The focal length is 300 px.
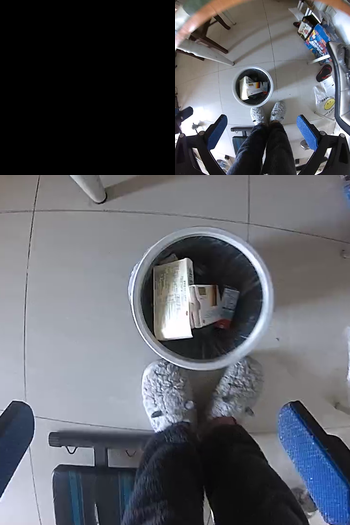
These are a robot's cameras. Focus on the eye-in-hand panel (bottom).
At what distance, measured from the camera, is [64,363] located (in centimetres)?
77.2

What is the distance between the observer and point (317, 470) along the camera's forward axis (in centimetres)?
8.8

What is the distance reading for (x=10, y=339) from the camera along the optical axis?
74.8cm

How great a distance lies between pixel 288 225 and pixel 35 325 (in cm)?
76.1

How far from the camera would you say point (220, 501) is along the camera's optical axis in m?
0.49

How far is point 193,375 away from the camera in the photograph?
31.30 inches

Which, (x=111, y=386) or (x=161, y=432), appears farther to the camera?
(x=111, y=386)

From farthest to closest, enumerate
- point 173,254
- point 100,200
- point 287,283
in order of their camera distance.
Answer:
point 287,283, point 100,200, point 173,254

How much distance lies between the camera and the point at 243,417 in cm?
75.7

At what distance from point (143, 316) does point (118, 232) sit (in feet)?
1.09

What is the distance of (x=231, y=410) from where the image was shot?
0.74 metres

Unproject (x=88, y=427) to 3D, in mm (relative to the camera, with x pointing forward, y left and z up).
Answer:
(811, 245, -226)

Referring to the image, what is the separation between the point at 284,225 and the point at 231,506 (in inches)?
27.90

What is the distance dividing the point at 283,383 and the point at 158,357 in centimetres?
37.3

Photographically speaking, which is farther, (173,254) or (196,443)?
(196,443)

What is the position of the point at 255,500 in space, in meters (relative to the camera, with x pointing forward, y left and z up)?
(0.431, -0.134, -0.248)

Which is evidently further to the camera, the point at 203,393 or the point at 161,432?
the point at 203,393

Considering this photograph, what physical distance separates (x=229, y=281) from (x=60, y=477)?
678 mm

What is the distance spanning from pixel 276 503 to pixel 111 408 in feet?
1.73

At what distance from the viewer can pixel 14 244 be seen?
2.292ft

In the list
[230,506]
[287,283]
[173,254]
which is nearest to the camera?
[230,506]

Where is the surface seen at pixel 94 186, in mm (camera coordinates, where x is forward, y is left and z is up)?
(566, 176, 360)

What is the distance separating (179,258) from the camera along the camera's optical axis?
0.57 meters
